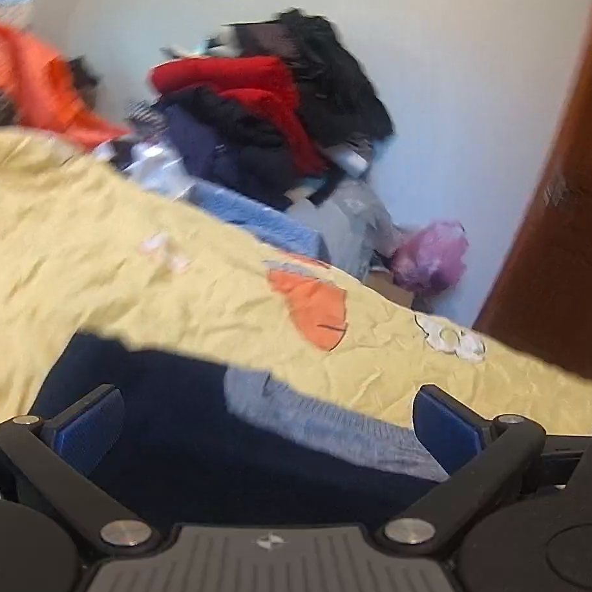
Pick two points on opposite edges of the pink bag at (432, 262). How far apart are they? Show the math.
Real size ≈ 29.2 cm
Edges: (415, 230), (447, 290)
Size in pixels = √((447 − 415)² + (290 − 230)²) = 68 px
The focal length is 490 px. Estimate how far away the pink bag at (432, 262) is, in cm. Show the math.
Depth = focal length × real size ÷ size in pixels = 490 × 29.2 ÷ 68 = 210.4 cm
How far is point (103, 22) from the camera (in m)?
2.350
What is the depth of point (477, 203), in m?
2.131
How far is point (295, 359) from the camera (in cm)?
39.3
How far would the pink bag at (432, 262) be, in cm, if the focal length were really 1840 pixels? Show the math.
Depth = focal length × real size ÷ size in pixels = 1840 × 29.2 ÷ 68 = 790.1 cm
